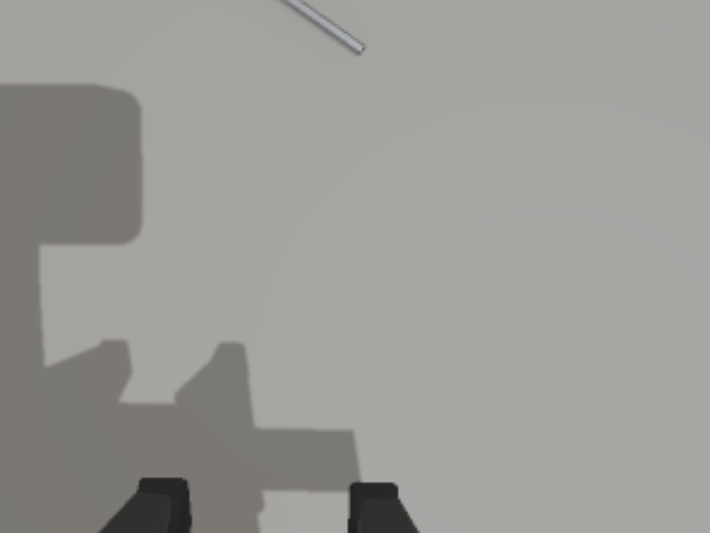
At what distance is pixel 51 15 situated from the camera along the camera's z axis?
25.7cm

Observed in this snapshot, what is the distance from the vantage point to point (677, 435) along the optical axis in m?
0.26

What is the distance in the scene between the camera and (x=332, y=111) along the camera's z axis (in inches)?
10.12

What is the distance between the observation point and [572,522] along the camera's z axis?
25.4 cm

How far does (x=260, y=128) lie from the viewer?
257mm

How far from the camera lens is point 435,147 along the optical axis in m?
0.26

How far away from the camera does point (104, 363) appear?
25.5cm
